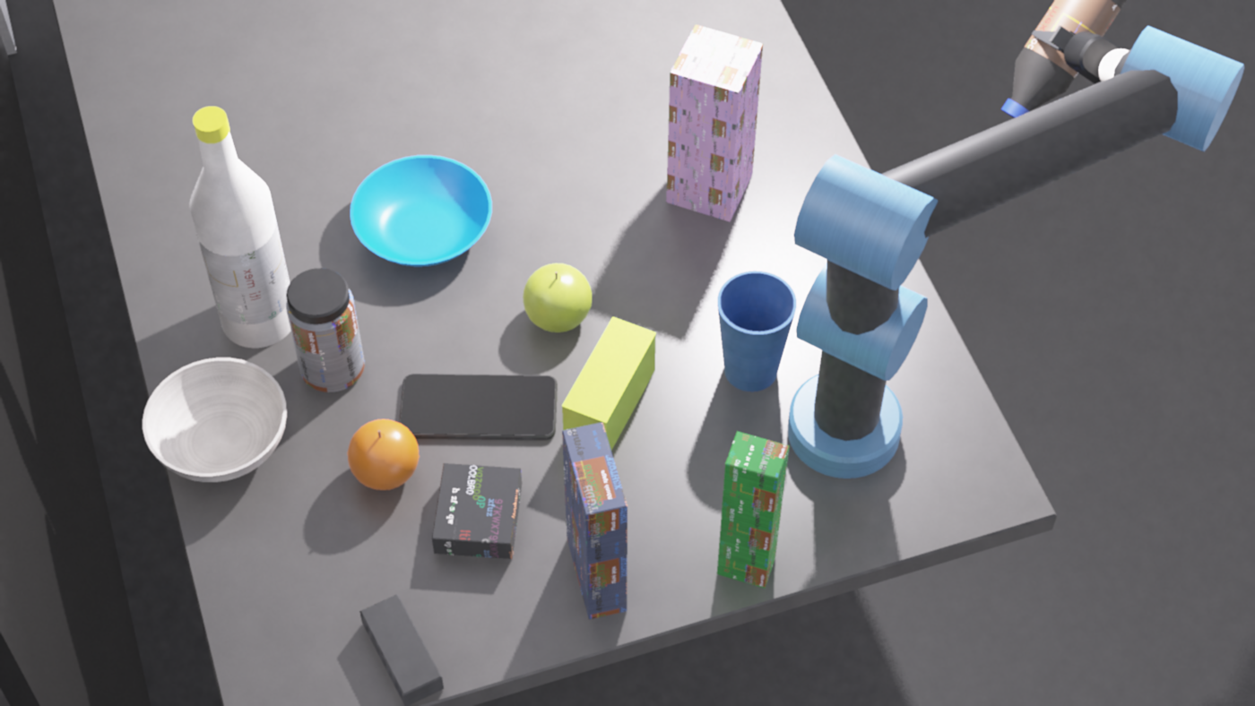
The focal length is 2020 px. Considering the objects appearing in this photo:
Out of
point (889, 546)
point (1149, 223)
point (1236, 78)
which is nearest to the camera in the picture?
point (1236, 78)

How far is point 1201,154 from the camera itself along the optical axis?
311.7 cm

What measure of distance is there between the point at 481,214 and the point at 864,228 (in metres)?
0.59

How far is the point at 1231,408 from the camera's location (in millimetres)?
2842

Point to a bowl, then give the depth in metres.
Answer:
(215, 419), 1.983 metres

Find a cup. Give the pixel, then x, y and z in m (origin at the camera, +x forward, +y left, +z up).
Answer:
(754, 313), at (1.995, -0.126, 0.039)

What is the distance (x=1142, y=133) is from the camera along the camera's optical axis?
1.77 m

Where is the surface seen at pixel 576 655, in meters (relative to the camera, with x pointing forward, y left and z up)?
(1.838, 0.046, -0.276)

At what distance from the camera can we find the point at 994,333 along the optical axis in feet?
9.57

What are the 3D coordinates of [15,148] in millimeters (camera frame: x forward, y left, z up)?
(2859, 868, 290)

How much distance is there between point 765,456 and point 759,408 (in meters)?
0.27

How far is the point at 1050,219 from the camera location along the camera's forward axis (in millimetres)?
3041

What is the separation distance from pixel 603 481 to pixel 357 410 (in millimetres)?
368

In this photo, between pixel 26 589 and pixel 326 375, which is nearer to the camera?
pixel 26 589

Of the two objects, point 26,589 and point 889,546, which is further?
point 889,546

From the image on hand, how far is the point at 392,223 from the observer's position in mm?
2127

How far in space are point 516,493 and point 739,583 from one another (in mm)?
226

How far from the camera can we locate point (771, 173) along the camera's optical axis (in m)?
2.17

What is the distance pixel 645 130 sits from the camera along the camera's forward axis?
2210 millimetres
